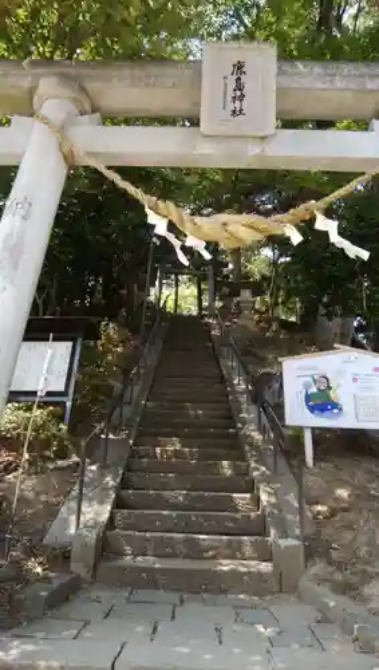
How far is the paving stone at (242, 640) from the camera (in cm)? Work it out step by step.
Edge pixels: (222, 639), (267, 639)
Actual size ~ 35.1 cm
Size in the image = 267 - 222 = 45 px
Focal length ~ 580 px
Depth = focal length * actual size / size in the image = 580 * 35.1 / 45 = 452.4 cm
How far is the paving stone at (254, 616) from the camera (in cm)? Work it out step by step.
Edge pixels: (235, 615), (277, 619)
Actual size ~ 38.2 cm
Size in the image = sqrt((277 - 235)**2 + (619 - 615)**2) = 42 px
Depth = focal length * actual size / size in the image = 580 * 38.2 / 42 = 527.5 cm
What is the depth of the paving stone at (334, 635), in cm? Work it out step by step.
Edge pixels: (312, 623), (346, 652)
Actual size ~ 35.4 cm
Size in the image = sqrt((346 - 312)**2 + (652 - 623)**2) = 45 px
Depth = focal length * actual size / size in the image = 580 * 35.4 / 45 = 456.3 cm
